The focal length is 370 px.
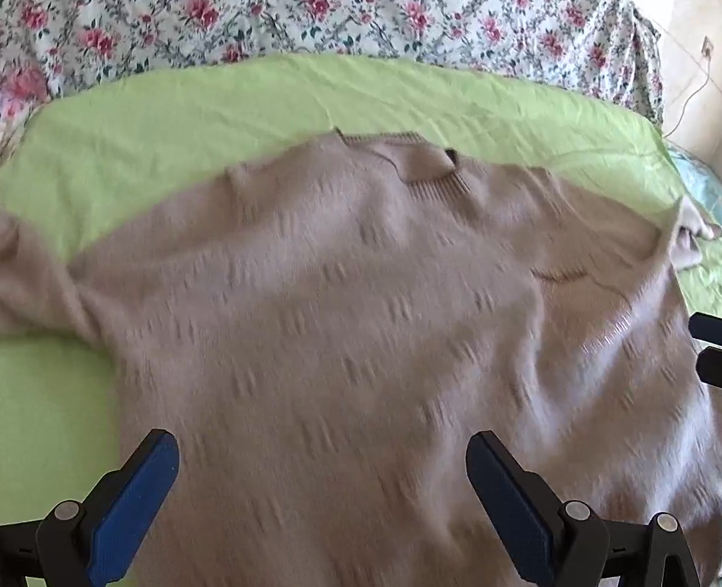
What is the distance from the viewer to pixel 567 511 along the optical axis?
2.52 inches

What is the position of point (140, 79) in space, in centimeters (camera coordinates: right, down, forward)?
(-27.9, -29.5, 35.7)

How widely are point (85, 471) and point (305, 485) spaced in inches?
5.46

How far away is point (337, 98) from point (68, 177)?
12.77 inches

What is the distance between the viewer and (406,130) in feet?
1.362

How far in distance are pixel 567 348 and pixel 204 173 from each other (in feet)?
1.140

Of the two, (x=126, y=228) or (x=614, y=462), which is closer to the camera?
(x=614, y=462)

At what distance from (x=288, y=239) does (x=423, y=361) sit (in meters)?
0.126

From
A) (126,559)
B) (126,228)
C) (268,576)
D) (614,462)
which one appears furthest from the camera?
(126,228)

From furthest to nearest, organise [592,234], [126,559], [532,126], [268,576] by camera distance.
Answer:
[532,126]
[592,234]
[268,576]
[126,559]

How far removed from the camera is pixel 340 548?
0.479ft

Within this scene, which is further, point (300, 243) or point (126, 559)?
point (300, 243)

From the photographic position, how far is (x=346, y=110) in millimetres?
401

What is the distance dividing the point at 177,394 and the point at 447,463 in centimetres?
15.4

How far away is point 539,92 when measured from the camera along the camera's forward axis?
535 millimetres

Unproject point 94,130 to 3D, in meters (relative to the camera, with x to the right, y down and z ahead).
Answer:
(-0.303, -0.203, 0.312)

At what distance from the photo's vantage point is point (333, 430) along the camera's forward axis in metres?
0.185

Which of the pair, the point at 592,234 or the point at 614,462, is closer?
the point at 614,462

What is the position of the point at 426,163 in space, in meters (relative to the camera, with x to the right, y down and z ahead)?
(0.071, -0.139, 0.369)

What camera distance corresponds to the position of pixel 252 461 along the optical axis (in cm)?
16.8

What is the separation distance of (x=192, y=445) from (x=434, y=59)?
0.593 m

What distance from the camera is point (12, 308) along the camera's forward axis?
6.79 inches

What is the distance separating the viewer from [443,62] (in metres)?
0.494
